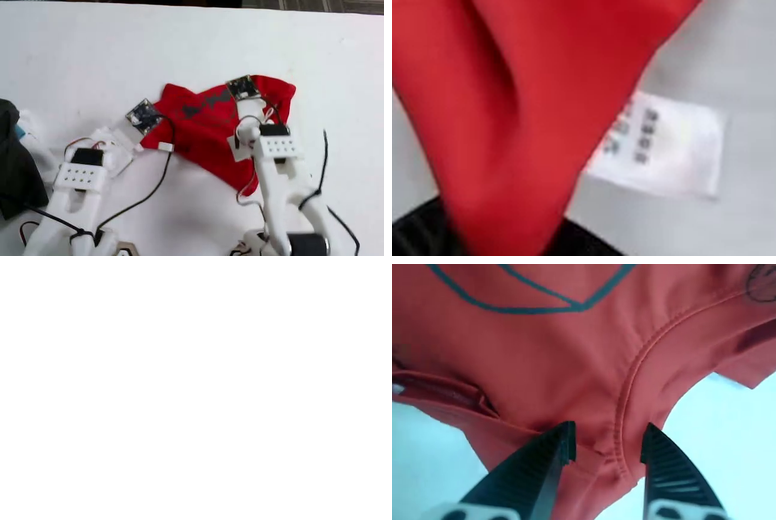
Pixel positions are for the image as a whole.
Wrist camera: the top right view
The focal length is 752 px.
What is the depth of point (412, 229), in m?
0.12
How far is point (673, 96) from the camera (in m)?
0.15
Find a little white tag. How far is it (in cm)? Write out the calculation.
Pixel: (658, 144)
Edges: (647, 194), (669, 99)
Apparent span = sqrt((669 - 647)**2 + (194 - 99)**2) = 98 px
Actual span ~ 2.0 cm
Distance from the camera = focal length * actual span / apparent span = 752 * 2.0 / 98 = 15.3 cm
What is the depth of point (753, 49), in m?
0.15
